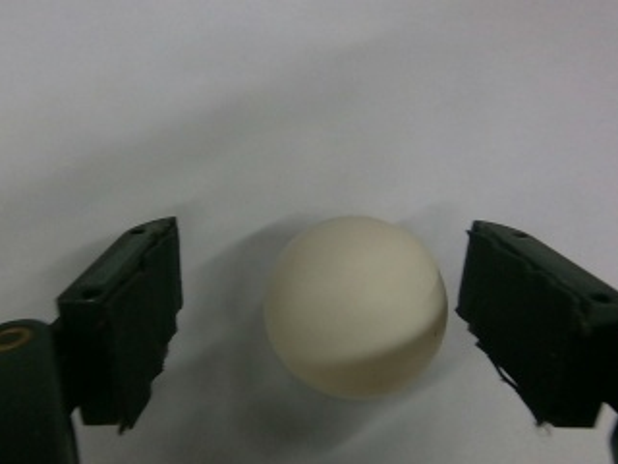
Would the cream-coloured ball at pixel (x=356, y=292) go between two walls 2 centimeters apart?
no

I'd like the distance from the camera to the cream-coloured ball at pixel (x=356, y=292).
~8 centimeters

